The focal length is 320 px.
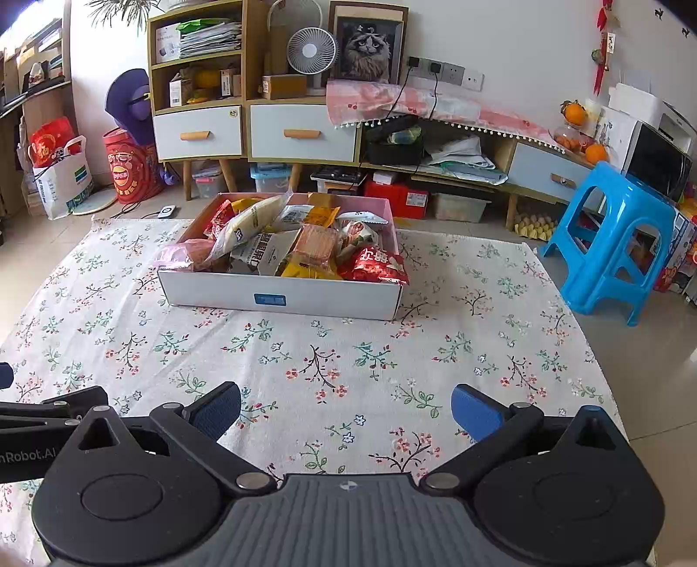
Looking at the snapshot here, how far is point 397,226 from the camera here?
1.109 metres

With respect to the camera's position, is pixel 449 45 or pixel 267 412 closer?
pixel 267 412

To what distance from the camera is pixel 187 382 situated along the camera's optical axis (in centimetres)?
25.8

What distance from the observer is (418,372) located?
0.287 metres

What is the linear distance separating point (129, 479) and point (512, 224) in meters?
1.382

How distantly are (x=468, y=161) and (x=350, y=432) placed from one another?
1.045 meters

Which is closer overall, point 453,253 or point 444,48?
point 453,253

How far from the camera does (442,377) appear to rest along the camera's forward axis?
28.4 cm

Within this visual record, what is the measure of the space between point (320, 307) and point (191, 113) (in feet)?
3.375

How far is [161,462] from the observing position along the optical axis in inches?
2.14

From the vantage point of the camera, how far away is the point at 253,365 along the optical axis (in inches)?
10.80

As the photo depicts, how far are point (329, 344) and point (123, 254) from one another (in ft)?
1.141

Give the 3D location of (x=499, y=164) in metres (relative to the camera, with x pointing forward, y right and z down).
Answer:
(1.014, 0.544, -0.527)

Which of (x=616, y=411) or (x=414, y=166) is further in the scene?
(x=414, y=166)

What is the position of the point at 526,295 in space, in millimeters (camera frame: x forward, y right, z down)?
(384, 234, -16)

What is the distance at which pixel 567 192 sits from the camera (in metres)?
0.990

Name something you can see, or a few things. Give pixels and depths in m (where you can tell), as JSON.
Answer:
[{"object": "blue plastic stool", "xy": [610, 244], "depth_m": 0.721}, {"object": "clear long bag", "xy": [251, 223]}, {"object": "fan", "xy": [312, 48], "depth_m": 0.836}, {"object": "white cardboard box", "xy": [279, 299], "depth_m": 0.309}]

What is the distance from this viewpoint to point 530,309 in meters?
0.366
